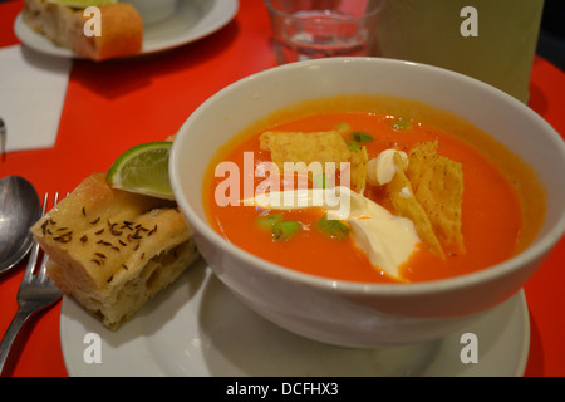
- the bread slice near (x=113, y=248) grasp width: 6 centimetres
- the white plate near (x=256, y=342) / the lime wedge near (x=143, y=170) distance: 10 centimetres
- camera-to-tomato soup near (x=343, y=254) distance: 33 centimetres
